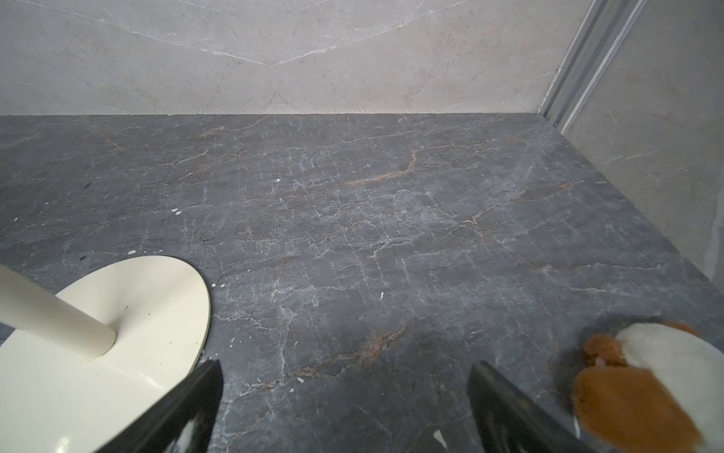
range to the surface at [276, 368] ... 0.166 meters
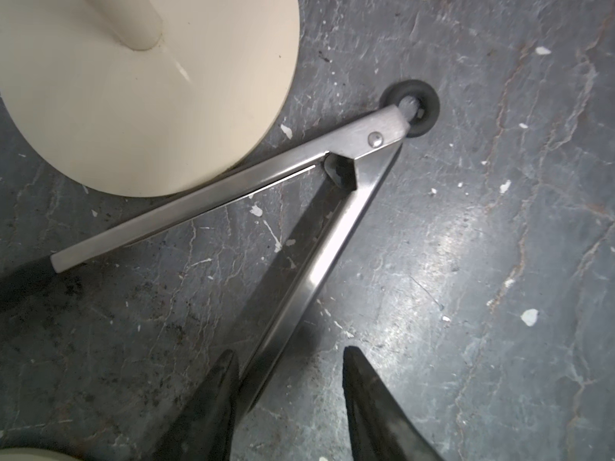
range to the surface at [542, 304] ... 0.122 meters
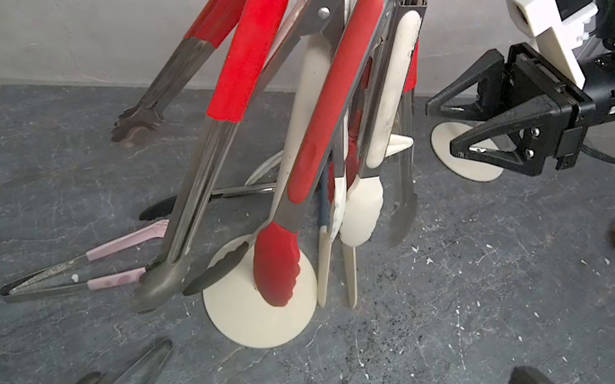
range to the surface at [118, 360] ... 0.426 meters
